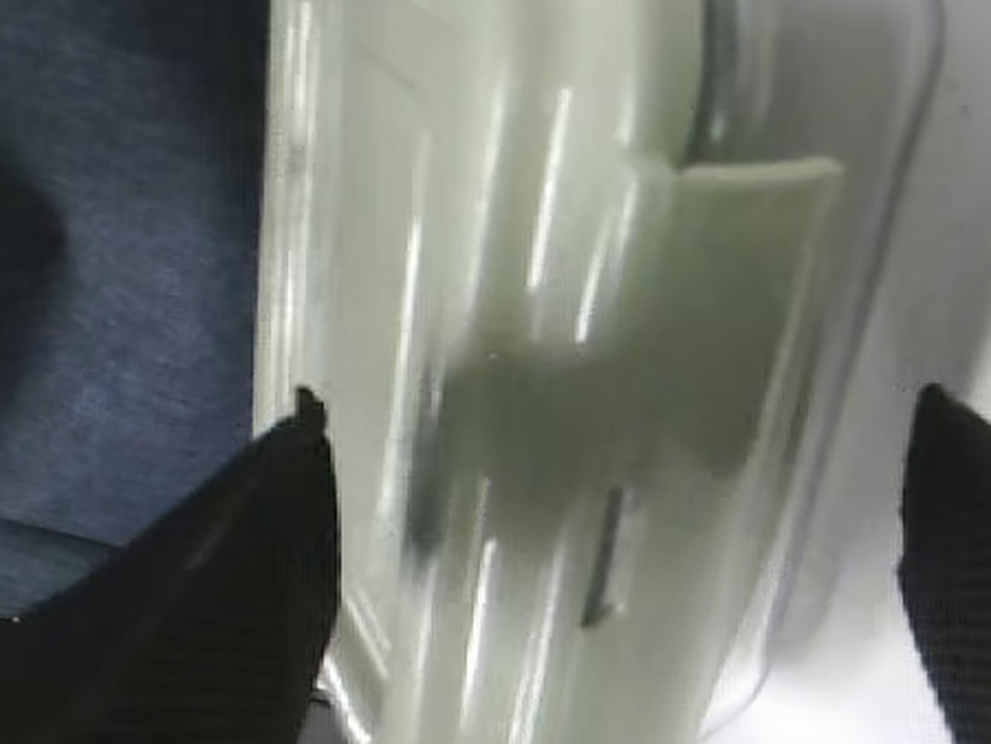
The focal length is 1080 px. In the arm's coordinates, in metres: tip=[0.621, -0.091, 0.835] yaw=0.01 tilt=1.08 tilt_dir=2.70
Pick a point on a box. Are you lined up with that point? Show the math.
Box: pixel (516, 199)
Where the gripper would land, going straight down: (617, 472)
Offset right in the picture ≈ 0.009 m (measured parallel to the ground, though from here the point appears left of the landing spot)
Offset up in the picture ≈ 0.031 m
Picture right, in the arm's axes = (cos(yaw), sin(yaw)) = (cos(0.01), sin(0.01)) = (1.000, 0.010)
Picture up, in the arm's axes = (-sin(yaw), cos(yaw)) = (-0.010, 1.000)
Move = offset right × picture right + offset up × picture up = 0.009 × (1.000, 0.010) + 0.031 × (-0.010, 1.000) = (0.009, 0.031) m
New position = tip + move = (0.621, -0.091) + (0.009, 0.031) = (0.630, -0.060) m
Distance to move = √(0.009² + 0.031²) = 0.032 m
Lined up (within 0.02 m)? 0.032 ≥ 0.02, so no
